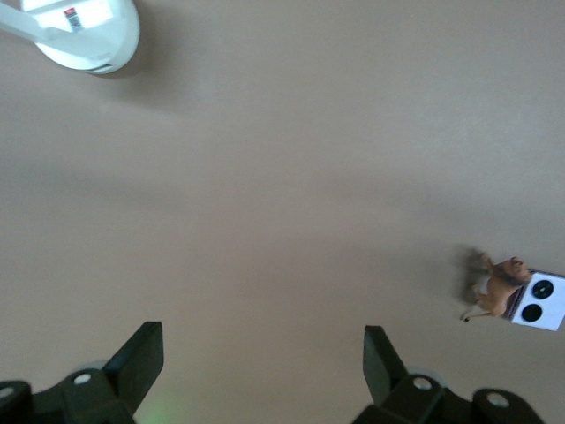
What forward advance puts the fingertips level with the lion at pixel (x=502, y=286)? Measure in mm. 285 mm
Please report the left/right offset of the lion at pixel (x=502, y=286) from the gripper. Measure in mm. right: 300 mm
